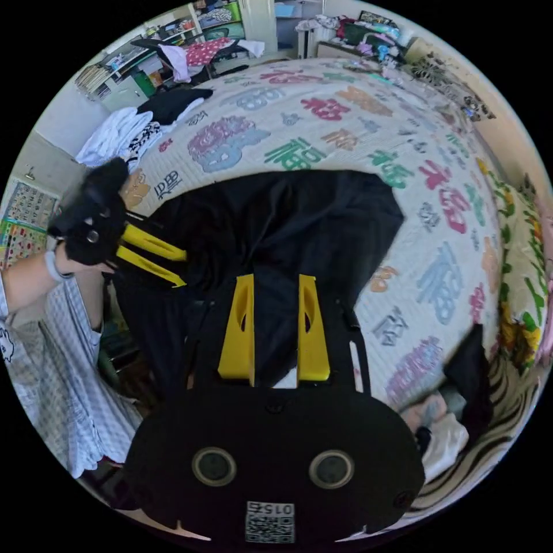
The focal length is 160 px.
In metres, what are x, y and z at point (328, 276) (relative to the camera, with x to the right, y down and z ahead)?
(0.076, -0.006, 0.241)

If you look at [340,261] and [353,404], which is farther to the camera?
[340,261]

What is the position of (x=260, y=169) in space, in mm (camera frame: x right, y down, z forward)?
(-34, -207, 262)

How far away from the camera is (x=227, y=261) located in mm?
240

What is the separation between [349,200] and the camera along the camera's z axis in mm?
245

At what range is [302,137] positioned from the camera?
0.264m

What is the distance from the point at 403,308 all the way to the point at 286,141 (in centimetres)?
39.8

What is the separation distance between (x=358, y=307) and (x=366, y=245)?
0.104 m

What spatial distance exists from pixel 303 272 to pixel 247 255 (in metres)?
0.089

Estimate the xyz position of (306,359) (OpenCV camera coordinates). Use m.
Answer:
(0.012, 0.034, 0.065)

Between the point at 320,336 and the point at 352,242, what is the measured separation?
215 millimetres

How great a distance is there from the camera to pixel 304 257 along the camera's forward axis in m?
0.242

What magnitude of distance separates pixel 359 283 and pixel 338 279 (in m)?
0.038

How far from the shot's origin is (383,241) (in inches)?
9.39

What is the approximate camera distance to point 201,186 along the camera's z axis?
0.881ft

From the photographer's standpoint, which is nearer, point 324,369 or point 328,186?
point 324,369

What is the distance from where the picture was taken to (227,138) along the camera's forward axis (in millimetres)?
273

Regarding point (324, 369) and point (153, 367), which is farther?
point (153, 367)

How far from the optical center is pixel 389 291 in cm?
23.9

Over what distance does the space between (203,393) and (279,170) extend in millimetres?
324

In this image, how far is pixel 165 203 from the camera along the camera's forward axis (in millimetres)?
265
